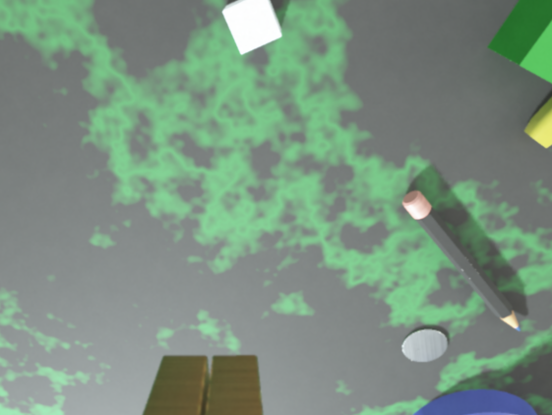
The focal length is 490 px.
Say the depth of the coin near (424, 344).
288 millimetres

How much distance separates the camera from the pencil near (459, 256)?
249 millimetres

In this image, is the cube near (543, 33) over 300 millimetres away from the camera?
no

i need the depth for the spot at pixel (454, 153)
232 millimetres

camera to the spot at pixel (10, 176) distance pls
238 millimetres

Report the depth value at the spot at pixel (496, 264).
262 millimetres

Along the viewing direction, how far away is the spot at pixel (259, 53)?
210 millimetres

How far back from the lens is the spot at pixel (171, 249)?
259 millimetres

